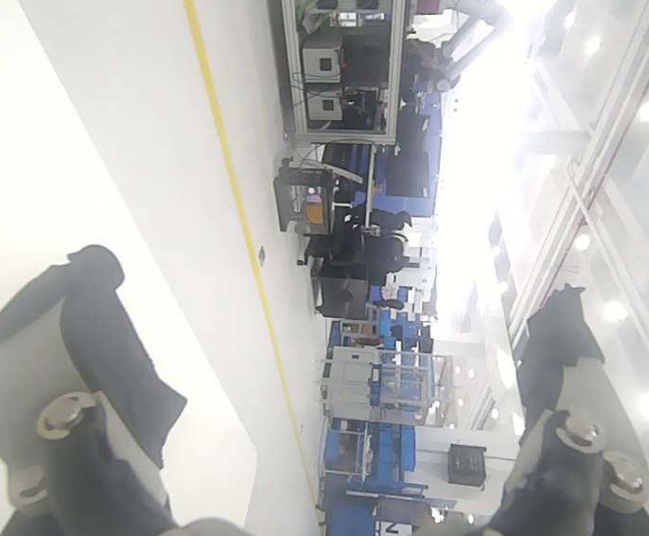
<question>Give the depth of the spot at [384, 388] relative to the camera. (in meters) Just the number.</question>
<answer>6.406</answer>
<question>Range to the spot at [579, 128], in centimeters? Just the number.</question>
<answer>628.6</answer>
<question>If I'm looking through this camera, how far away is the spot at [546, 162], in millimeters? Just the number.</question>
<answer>6636</answer>
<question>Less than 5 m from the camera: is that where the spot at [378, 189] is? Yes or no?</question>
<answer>yes</answer>
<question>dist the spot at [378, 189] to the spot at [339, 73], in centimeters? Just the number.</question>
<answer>98.6</answer>
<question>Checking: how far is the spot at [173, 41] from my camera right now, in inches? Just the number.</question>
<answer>71.3</answer>
